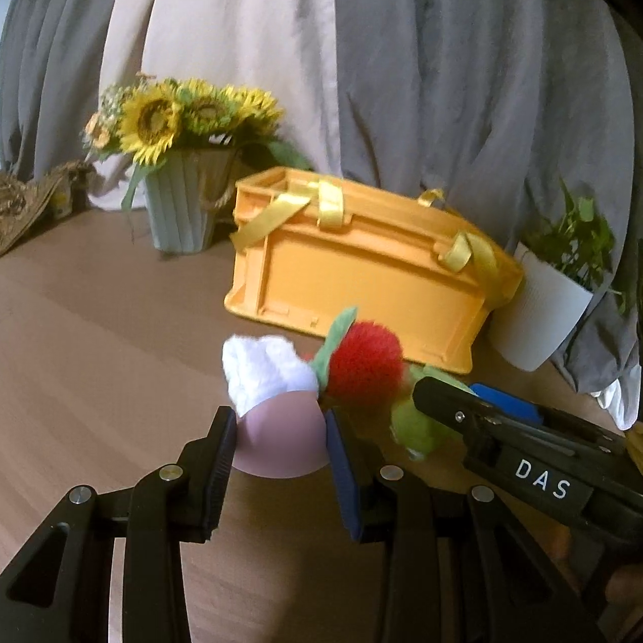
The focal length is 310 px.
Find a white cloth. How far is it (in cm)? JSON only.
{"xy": [265, 367], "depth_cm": 22.0}
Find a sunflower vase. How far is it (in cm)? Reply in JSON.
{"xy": [187, 191], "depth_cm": 37.3}
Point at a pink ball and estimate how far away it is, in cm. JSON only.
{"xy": [282, 435], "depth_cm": 11.4}
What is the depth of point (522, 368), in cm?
34.9
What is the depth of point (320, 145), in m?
0.437
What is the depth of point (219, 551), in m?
0.152
